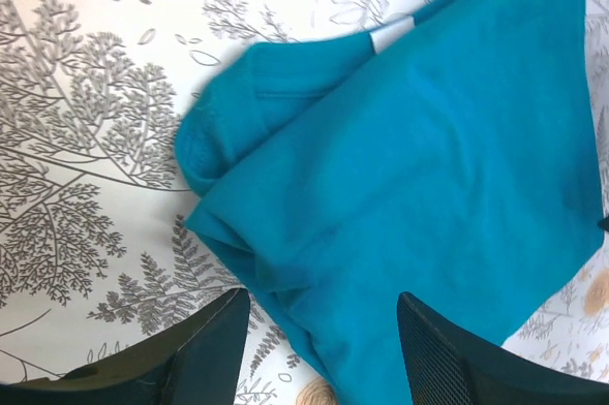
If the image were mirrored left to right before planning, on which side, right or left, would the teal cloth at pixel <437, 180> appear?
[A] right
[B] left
B
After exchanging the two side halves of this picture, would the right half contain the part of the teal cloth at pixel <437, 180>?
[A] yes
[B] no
B
